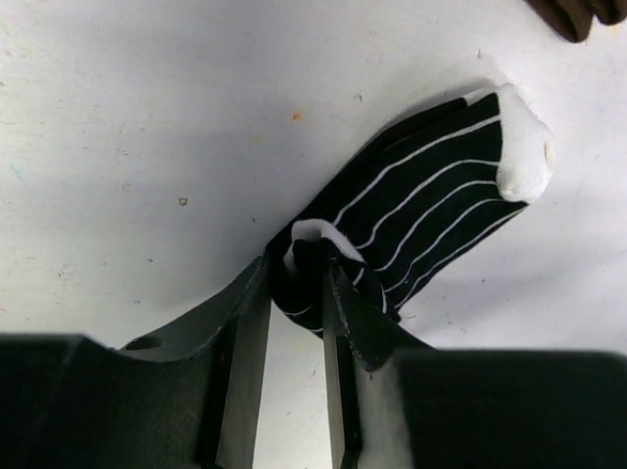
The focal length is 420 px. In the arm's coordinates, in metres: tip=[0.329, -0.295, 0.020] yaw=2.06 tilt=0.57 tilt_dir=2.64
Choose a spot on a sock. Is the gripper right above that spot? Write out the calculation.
Sock: pixel (446, 176)
Where the gripper would land: (296, 267)
Error right in the picture ~ 0.059 m
Error up in the picture ~ 0.025 m
Picture right, in the arm's axes = (cos(yaw), sin(yaw)) = (cos(2.06), sin(2.06)) = (-0.470, 0.883)
Picture up, in the arm's axes = (-sin(yaw), cos(yaw)) = (-0.883, -0.470)
Move = error right * picture right + error up * picture up = 0.059 * (-0.470, 0.883) + 0.025 * (-0.883, -0.470) = (-0.050, 0.040) m
New position = tip + move = (0.329, -0.295) + (-0.050, 0.040) = (0.279, -0.255) m
Length of the move = sqrt((-0.050)**2 + 0.040**2) = 0.064 m
Lined up (within 0.02 m)? 0.064 >= 0.02, so no
